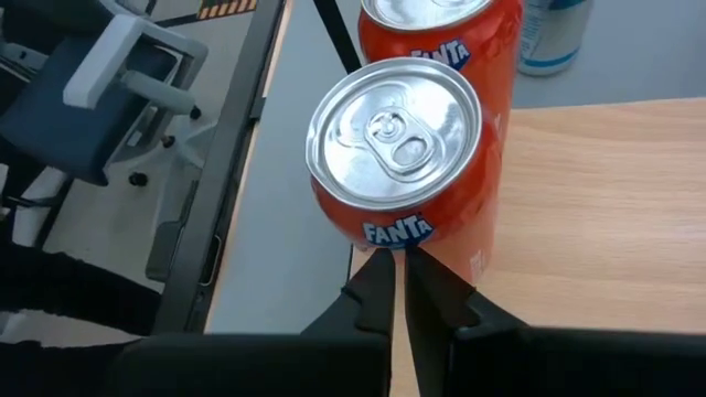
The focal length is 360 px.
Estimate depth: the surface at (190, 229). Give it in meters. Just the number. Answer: 0.10
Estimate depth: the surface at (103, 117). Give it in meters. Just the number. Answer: 0.91
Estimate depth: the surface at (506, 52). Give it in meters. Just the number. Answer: 0.14
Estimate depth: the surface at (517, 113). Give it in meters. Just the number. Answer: 0.23
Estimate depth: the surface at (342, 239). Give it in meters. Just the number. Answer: 0.28
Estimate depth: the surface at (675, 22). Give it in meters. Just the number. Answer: 0.27
